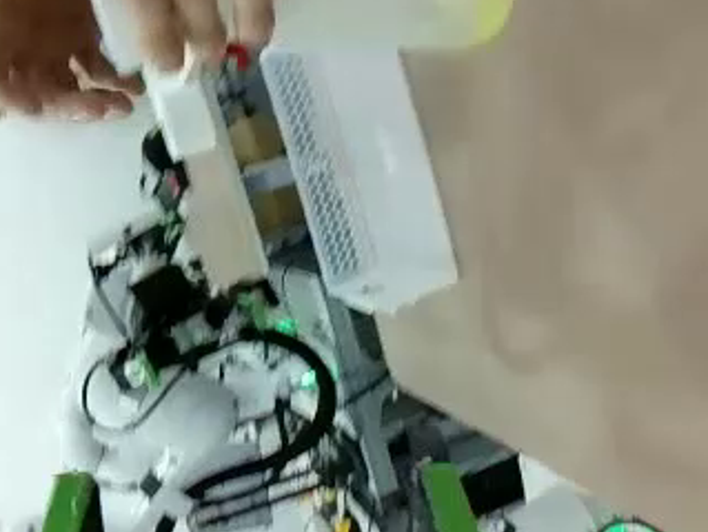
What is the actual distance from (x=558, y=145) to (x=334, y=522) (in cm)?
178.3

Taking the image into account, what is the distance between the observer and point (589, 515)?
888 millimetres

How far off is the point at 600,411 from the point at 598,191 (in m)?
0.172

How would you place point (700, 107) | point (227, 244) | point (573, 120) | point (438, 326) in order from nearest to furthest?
1. point (700, 107)
2. point (573, 120)
3. point (438, 326)
4. point (227, 244)

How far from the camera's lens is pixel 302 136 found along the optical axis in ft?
2.901

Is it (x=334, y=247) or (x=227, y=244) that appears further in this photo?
(x=227, y=244)

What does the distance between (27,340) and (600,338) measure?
12.822ft

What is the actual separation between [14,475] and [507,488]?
9.111 feet

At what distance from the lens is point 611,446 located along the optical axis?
22.72 inches

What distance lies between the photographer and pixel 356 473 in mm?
2053

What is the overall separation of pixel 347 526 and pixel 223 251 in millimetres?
805

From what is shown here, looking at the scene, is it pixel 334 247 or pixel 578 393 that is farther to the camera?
pixel 334 247

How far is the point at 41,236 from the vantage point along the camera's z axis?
395.7cm

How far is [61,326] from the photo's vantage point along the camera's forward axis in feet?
13.231

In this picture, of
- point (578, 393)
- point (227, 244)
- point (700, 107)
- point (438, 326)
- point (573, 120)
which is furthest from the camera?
point (227, 244)

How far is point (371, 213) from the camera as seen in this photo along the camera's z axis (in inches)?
35.16

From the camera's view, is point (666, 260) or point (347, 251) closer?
point (666, 260)

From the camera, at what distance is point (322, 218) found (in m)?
0.890

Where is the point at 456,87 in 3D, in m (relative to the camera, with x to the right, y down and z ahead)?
(0.085, -0.144, 0.641)

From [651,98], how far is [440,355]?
0.480 meters

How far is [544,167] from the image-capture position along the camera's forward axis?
560 mm

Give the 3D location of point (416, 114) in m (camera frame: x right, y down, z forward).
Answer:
(0.059, -0.138, 0.730)

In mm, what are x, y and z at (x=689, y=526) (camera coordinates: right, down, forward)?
(233, 172, 499)
